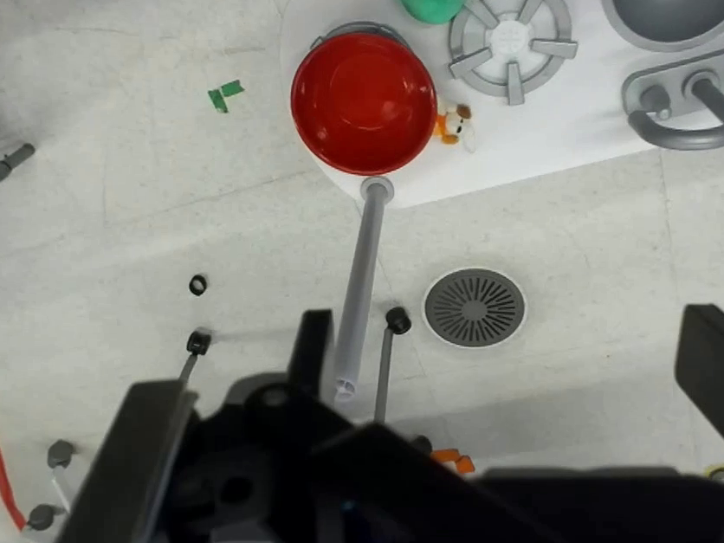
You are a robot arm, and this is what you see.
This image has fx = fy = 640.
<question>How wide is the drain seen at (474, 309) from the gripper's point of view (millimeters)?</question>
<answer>I'd say 231 millimeters.</answer>
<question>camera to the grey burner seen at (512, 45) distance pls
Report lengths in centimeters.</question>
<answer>Somewhere near 71.0 centimeters.</answer>
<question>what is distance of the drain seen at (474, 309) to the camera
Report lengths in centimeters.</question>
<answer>The drain seen at (474, 309) sits about 146.3 centimeters away.</answer>
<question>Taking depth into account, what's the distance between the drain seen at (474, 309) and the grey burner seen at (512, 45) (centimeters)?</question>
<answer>I get 83.1 centimeters.</answer>
